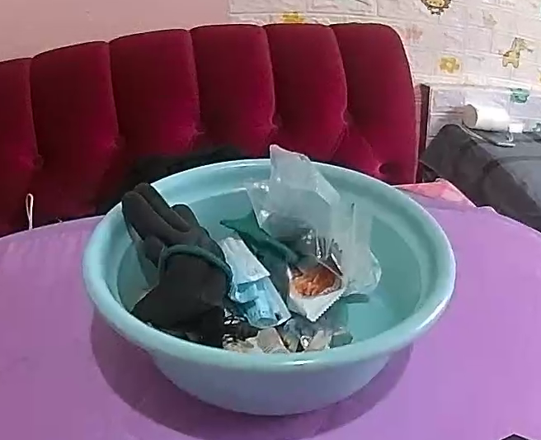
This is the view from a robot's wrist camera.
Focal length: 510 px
Give an estimate of the distance between pixel 282,201 and pixel 446,46. I need it in inches. Roughly is fine. Answer in JSON. Answer: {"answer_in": 49}
I'd like the distance from the camera to pixel 536,102. I need it in inches. Roughly is fine. Answer in JSON. Answer: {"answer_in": 59}
Which has more distance from the camera: pixel 224,177 or pixel 419,35? Answer in JSON. Answer: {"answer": "pixel 419,35"}
Okay, how far behind pixel 282,201 does pixel 446,46 sit? I need it in inches. Roughly is fine. Answer in JSON. Answer: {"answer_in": 39}
In three-dimensional space, how far apart are pixel 68,169 and pixel 536,102? I need it in inches. Roughly is fine. Answer in JSON. Answer: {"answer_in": 55}
What's the depth of pixel 327,87 in this frame? I need it in inches. Roughly is fine. Answer in JSON. Answer: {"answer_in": 46}
Camera-to-pixel 68,169 range? I need it in inches. Roughly is fine. Answer in JSON. Answer: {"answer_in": 42}
